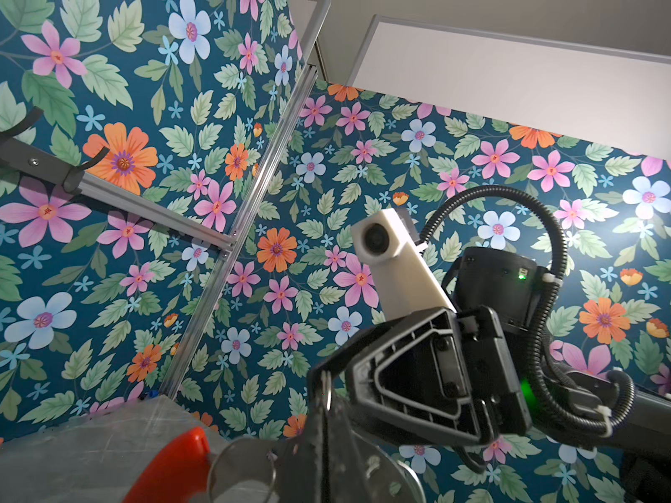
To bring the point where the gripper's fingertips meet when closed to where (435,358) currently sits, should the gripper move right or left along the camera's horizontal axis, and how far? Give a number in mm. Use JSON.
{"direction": "right", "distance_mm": 58}

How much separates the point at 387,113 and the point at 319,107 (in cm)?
20.1

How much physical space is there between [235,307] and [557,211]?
2.725ft

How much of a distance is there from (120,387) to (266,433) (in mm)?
346

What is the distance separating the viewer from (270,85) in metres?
0.722

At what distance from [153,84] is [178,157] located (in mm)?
124

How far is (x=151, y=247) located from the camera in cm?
56.6

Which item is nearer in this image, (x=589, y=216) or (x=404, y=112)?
(x=589, y=216)

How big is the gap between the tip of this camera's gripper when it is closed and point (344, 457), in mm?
26

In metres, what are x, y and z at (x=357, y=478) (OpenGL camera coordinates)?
(0.005, -0.048, -0.063)

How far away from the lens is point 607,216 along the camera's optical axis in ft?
2.116

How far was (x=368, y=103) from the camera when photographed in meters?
0.810

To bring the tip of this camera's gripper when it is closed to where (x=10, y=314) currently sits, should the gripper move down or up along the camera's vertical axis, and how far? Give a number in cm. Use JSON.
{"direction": "down", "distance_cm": 3.2}

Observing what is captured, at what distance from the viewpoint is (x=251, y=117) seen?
0.704m

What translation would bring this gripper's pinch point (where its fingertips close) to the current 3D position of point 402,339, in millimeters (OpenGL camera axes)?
(39, 8, -56)

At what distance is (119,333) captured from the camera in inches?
22.19

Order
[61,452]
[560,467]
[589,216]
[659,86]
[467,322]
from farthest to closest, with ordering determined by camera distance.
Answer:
1. [659,86]
2. [589,216]
3. [560,467]
4. [61,452]
5. [467,322]

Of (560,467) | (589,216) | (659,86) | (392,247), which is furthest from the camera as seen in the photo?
(659,86)

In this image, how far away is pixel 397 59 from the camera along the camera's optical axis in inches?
34.22

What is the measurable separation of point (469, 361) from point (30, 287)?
577 millimetres

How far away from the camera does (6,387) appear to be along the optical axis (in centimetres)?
41.0

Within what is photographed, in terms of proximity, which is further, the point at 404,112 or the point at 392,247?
the point at 404,112

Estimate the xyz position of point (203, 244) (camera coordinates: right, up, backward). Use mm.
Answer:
(-334, 17, -700)

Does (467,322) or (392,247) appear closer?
(467,322)

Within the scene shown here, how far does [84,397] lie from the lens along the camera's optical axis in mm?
534

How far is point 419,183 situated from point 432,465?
61.5 centimetres

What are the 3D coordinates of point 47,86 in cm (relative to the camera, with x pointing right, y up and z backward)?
(-36.1, 19.4, -34.4)
